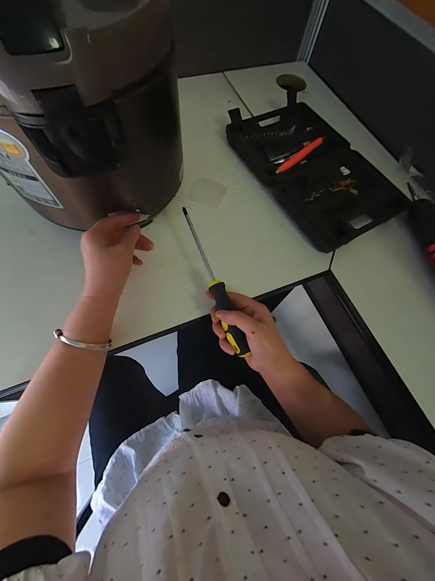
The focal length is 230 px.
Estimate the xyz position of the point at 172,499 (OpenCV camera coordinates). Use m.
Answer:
(-0.040, 0.184, 0.200)

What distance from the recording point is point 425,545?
0.531 feet

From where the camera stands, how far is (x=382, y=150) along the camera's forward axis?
52.6 cm

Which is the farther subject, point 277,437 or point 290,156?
point 290,156

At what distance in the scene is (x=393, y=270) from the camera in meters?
0.422

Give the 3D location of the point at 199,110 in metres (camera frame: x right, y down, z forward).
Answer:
(-0.042, -0.414, 0.522)

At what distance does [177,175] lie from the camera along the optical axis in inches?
14.21

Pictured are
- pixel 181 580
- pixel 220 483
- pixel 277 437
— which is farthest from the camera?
pixel 277 437

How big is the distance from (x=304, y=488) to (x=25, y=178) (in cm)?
43.3

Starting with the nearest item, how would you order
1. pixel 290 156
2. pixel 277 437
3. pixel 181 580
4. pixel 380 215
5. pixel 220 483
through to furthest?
pixel 181 580 < pixel 220 483 < pixel 277 437 < pixel 380 215 < pixel 290 156

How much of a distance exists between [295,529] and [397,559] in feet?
0.222

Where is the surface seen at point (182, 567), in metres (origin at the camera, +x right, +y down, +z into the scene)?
(-0.025, 0.196, 0.161)

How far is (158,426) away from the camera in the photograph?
0.481 meters

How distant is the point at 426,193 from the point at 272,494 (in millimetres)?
597

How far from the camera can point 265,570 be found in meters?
0.163

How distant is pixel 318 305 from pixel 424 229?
0.751ft

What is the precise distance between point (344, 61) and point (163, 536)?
0.930 m

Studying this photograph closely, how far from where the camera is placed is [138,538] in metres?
0.181

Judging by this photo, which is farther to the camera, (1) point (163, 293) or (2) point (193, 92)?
(2) point (193, 92)

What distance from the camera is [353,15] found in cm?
51.6

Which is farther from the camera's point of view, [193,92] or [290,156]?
[193,92]

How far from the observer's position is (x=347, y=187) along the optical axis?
45.0 centimetres

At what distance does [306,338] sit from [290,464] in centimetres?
41.1
